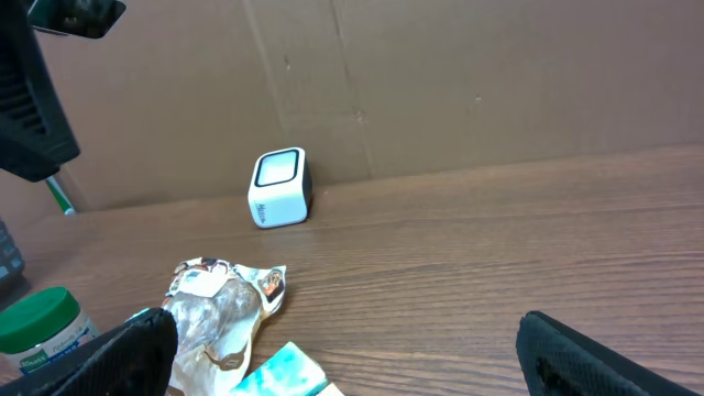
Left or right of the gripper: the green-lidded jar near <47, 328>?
left
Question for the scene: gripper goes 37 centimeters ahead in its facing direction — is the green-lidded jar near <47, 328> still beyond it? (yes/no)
no
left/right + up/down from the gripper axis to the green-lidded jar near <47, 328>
28.2 centimeters left, 17.7 centimeters down
